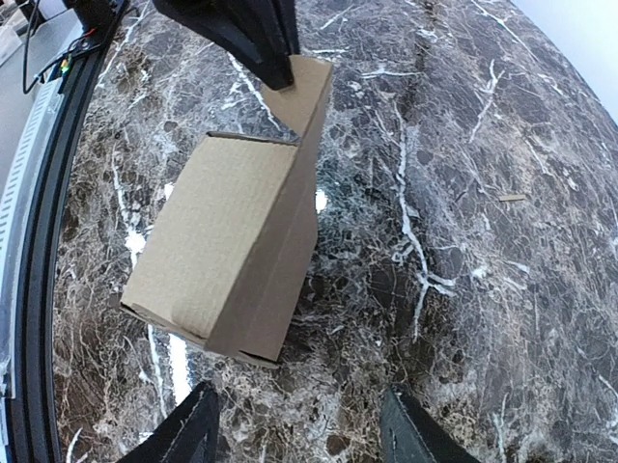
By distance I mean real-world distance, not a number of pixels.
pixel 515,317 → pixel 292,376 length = 18 centimetres
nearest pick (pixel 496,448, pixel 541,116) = pixel 496,448
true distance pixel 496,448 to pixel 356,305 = 16 centimetres
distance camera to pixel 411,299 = 23 centimetres
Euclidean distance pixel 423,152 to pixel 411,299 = 14 centimetres
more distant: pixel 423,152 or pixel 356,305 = pixel 423,152
